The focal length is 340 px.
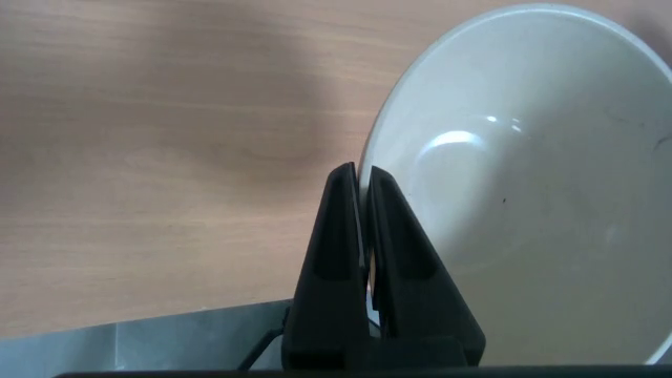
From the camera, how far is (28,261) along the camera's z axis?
0.193 meters

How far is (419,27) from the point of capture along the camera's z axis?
328mm

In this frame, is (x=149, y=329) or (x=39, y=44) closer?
(x=39, y=44)

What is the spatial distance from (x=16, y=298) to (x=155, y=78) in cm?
15.6

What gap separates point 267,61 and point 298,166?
3.43 inches

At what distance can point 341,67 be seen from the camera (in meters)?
0.289

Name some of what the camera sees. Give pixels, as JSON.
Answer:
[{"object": "bowl", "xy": [516, 188]}]

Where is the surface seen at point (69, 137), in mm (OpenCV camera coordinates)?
(-166, -35, 211)

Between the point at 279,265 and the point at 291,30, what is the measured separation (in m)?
0.188

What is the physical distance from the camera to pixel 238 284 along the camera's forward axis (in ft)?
0.754

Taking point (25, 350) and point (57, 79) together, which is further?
point (25, 350)

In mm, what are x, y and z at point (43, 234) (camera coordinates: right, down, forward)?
(-171, 25, 198)

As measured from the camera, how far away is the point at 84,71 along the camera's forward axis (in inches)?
8.68

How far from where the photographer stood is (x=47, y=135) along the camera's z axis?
0.207 m

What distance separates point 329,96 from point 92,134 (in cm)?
16.9

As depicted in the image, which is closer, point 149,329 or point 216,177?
point 216,177

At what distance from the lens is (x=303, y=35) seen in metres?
0.282

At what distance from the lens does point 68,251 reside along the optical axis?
20.0 centimetres
